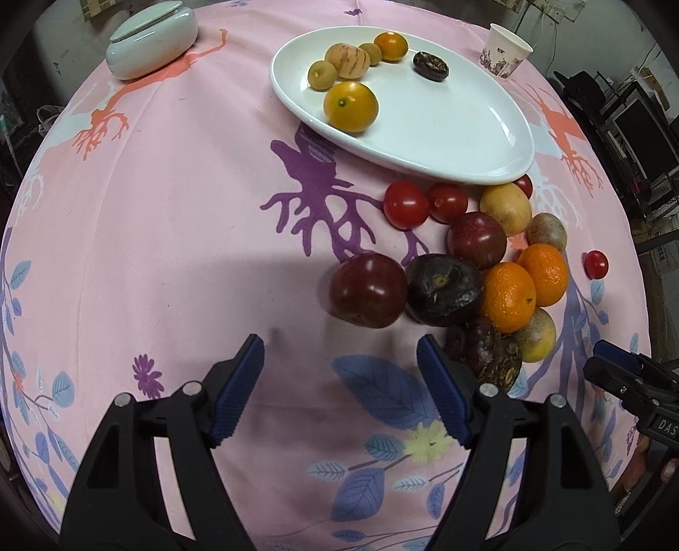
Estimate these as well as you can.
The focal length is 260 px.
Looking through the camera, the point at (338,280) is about 129 millimetres away.
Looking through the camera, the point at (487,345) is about 114 millimetres away.
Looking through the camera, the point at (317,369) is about 137 millimetres away.
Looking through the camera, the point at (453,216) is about 161 millimetres away.
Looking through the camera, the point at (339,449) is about 125 millimetres away.
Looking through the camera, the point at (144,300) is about 131 millimetres away.
